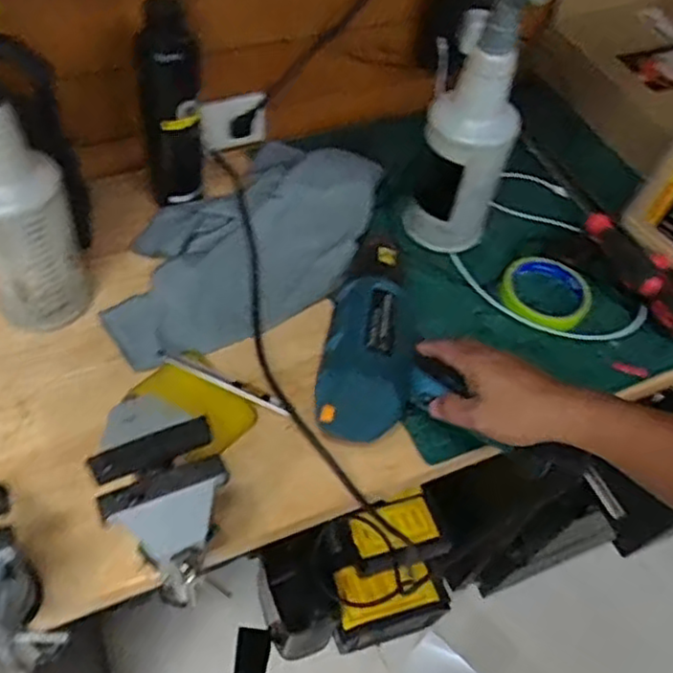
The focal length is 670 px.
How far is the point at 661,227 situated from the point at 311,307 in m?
0.379

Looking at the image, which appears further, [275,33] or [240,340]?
[275,33]

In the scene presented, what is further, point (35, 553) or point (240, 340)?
point (240, 340)

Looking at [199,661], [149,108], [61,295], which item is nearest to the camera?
[61,295]

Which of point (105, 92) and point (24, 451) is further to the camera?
point (105, 92)

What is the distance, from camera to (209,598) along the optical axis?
4.079 ft

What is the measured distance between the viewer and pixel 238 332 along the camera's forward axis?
64.1cm

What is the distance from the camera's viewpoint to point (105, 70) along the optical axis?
66.4 cm

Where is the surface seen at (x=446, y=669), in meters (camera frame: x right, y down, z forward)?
(0.195, 0.598, 1.238)

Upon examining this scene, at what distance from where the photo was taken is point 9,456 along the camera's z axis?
53.9 cm

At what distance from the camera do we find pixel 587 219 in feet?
2.454

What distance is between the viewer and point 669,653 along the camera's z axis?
1.460 metres

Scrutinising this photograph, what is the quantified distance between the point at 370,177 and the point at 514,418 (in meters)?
0.358

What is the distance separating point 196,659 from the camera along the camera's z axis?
1200 millimetres

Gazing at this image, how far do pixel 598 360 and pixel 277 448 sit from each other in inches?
12.80

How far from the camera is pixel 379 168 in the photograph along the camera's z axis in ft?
2.548

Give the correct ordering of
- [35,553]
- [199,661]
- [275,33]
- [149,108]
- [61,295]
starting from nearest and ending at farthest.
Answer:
[35,553] → [61,295] → [149,108] → [275,33] → [199,661]

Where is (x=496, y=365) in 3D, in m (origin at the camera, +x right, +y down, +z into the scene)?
(0.122, 0.022, 0.526)

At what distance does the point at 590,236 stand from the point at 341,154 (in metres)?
0.290

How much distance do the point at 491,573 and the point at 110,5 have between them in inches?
39.86

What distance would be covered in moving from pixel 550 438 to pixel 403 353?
132mm

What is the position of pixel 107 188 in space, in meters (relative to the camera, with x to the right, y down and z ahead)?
(-0.250, -0.162, 0.711)

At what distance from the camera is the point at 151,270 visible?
0.672 m
